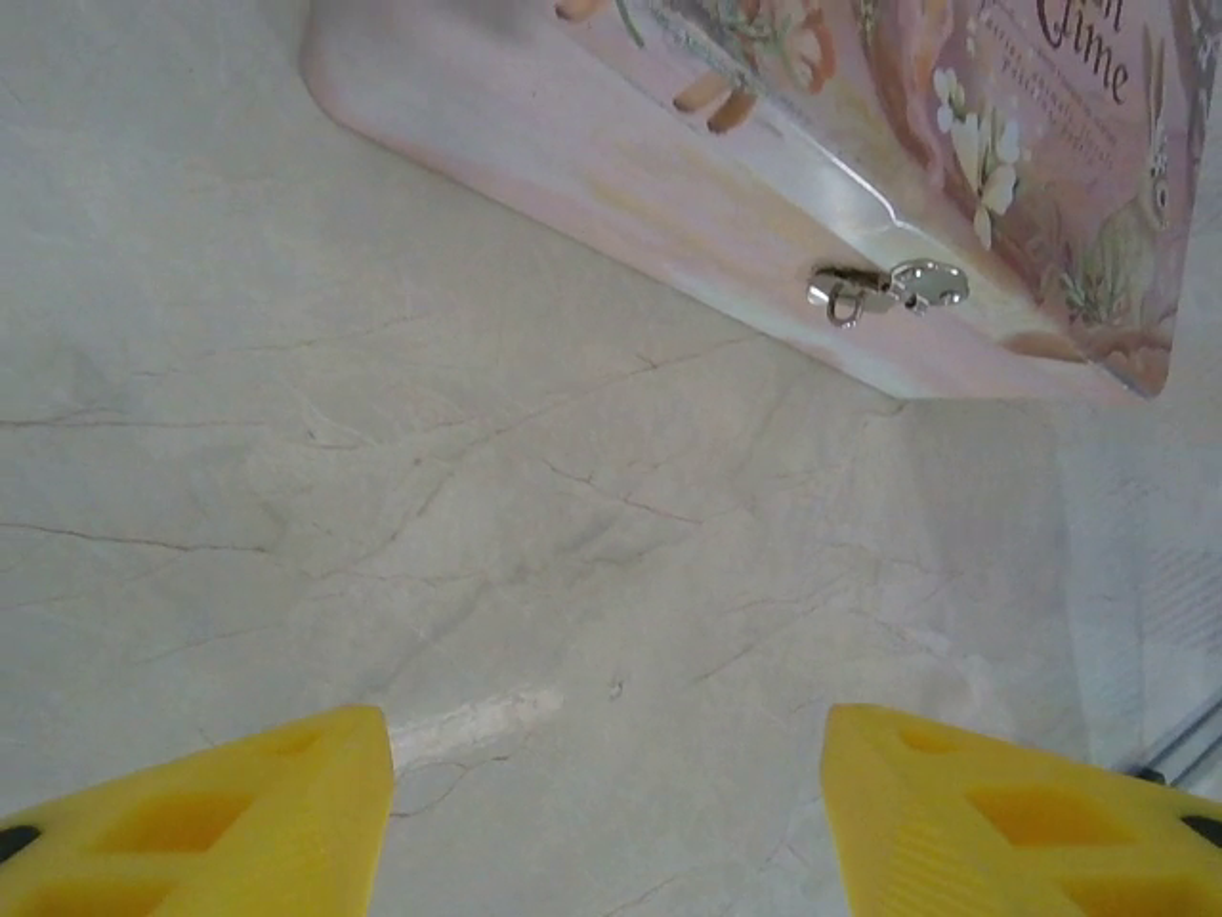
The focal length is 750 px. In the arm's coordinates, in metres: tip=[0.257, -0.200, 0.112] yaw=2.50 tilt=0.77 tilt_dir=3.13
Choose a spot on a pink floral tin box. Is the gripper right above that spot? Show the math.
Pink floral tin box: at (936, 191)
Going straight down, the gripper lands at: (342, 608)
Error right in the picture: about 0.089 m
Error up in the picture: about 0.086 m
Picture right, in the arm's axes = (cos(yaw), sin(yaw)) = (cos(2.50), sin(2.50)) = (-0.801, 0.598)
Picture up, in the arm's axes = (-sin(yaw), cos(yaw)) = (-0.598, -0.801)
Move = error right * picture right + error up * picture up = 0.089 * (-0.801, 0.598) + 0.086 * (-0.598, -0.801) = (-0.123, -0.016) m
Goal = tip + move = (0.257, -0.200) + (-0.123, -0.016) = (0.134, -0.216) m
Distance to move = sqrt((-0.123)^2 + (-0.016)^2) = 0.124 m
Lined up (within 0.02 m)? 0.124 >= 0.02, so no
